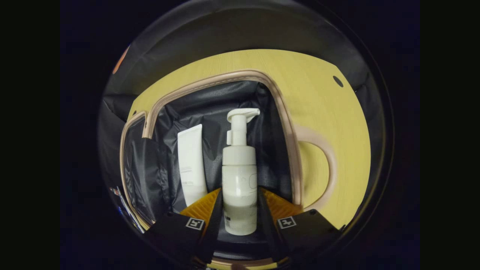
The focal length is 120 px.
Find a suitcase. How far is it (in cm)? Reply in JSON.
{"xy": [285, 124], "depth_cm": 12.0}
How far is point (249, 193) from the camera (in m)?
0.11
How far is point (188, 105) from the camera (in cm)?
18.8
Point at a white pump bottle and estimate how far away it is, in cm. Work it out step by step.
Location: (239, 176)
Edges: (222, 171), (256, 172)
Size in pixels = √((256 − 222)² + (172 − 171)²) = 34 px
Actual size ≈ 3.5 cm
Depth = focal length × actual size / size in pixels = 120 × 3.5 / 34 = 12.4 cm
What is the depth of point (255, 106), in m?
0.18
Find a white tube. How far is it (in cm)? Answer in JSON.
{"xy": [191, 161], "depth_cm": 18.2}
